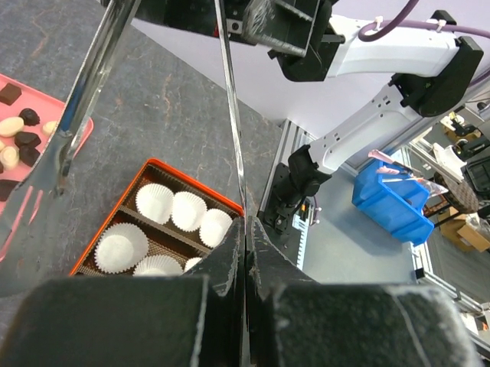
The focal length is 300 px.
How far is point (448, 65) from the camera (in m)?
0.405
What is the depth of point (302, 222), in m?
0.710
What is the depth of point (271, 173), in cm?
74.9
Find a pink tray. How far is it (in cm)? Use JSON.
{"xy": [48, 107], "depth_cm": 52.3}
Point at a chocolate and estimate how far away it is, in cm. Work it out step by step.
Pixel: (31, 118)
Endpoints: (24, 109), (35, 125)
Size in pixels = sqrt((35 - 24)**2 + (125 - 109)**2) = 19 px
Physical size ~ 2.9 cm
Distance = focal length * physical size / size in pixels = 300 * 2.9 / 19 = 45.8 cm
